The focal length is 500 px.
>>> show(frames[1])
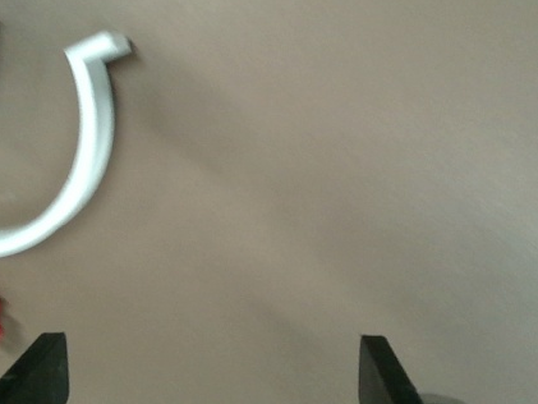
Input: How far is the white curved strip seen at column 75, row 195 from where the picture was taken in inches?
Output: 10.3 inches
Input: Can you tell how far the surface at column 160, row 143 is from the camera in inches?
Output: 10.8 inches
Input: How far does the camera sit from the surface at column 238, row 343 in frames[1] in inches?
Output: 12.1 inches
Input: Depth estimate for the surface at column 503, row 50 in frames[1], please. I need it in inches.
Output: 10.1 inches
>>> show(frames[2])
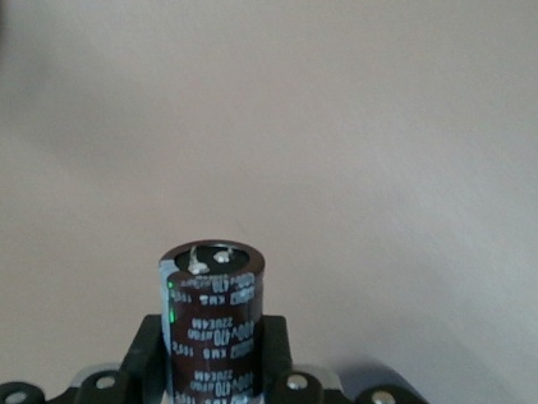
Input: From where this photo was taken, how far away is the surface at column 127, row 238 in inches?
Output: 12.0 inches
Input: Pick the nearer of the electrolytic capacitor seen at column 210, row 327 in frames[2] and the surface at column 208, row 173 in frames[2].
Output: the electrolytic capacitor seen at column 210, row 327 in frames[2]
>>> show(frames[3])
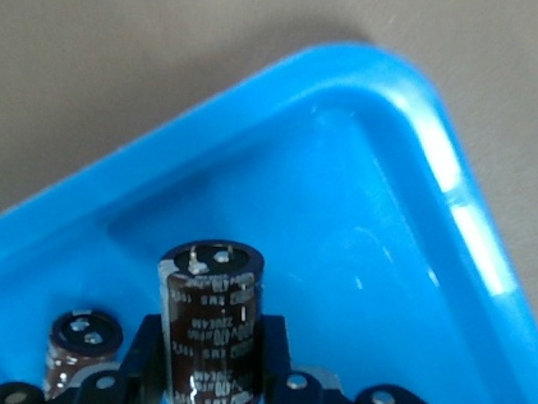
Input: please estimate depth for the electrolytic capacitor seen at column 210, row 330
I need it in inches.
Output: 5.4 inches
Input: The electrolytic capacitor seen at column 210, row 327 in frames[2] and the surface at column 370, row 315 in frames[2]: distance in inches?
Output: 8.3 inches
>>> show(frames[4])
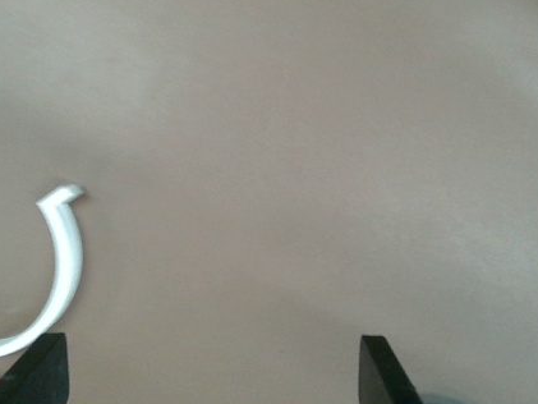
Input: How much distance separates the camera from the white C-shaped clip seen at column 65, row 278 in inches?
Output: 15.3 inches
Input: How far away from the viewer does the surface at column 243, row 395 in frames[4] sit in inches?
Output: 16.8 inches
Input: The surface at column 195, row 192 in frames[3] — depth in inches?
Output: 7.7 inches
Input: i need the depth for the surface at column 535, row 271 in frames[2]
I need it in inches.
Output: 12.9 inches
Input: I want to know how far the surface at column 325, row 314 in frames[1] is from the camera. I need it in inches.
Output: 11.8 inches
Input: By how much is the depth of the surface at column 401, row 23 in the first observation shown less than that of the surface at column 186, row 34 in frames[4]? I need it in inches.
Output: 5.5 inches
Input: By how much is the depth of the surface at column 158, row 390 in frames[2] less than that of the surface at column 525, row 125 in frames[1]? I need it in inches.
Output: 4.8 inches
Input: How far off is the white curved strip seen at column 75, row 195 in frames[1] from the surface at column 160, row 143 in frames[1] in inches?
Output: 2.1 inches
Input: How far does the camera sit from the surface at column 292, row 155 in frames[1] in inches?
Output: 10.8 inches
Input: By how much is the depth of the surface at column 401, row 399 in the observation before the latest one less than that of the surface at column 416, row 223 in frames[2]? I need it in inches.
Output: 7.9 inches
